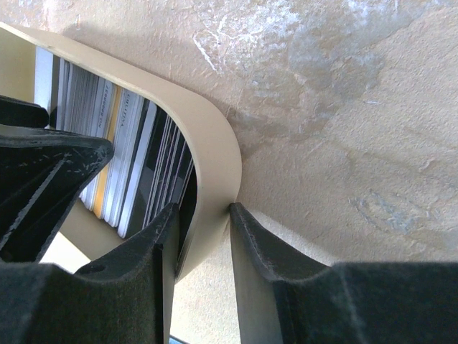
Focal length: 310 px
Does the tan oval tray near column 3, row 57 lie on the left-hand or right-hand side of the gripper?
Left.
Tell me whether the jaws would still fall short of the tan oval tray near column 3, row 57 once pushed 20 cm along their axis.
No.
